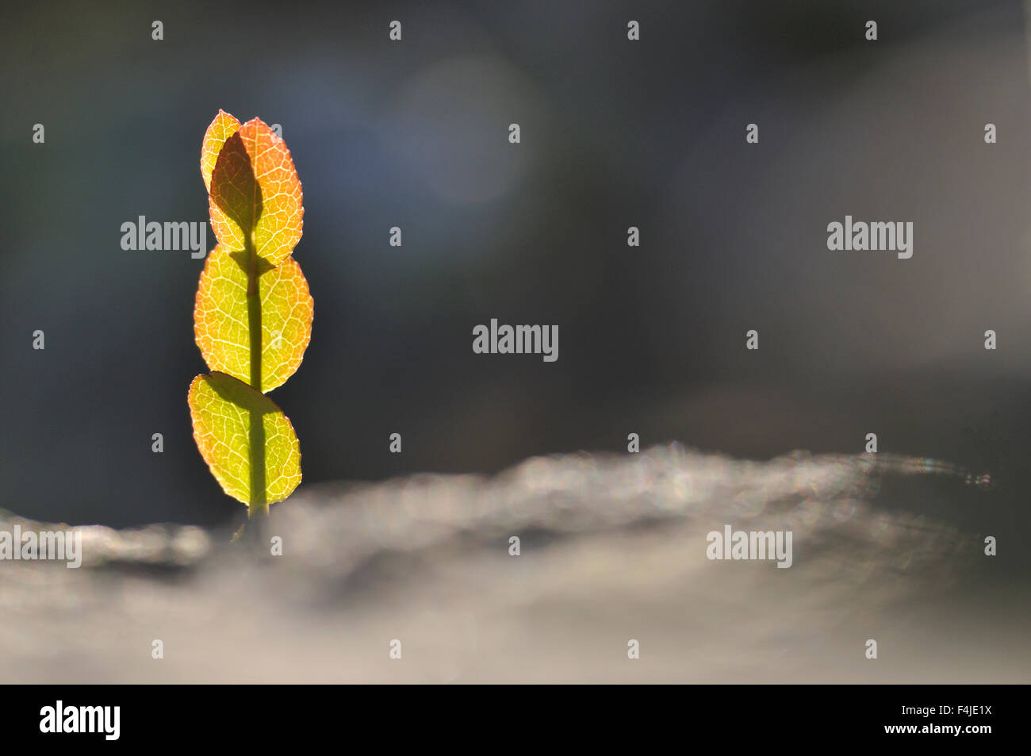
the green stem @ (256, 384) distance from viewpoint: 114 millimetres
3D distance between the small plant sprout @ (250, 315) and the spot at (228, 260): 7 millimetres
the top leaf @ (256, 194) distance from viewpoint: 114 millimetres
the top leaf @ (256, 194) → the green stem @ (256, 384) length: 24 millimetres
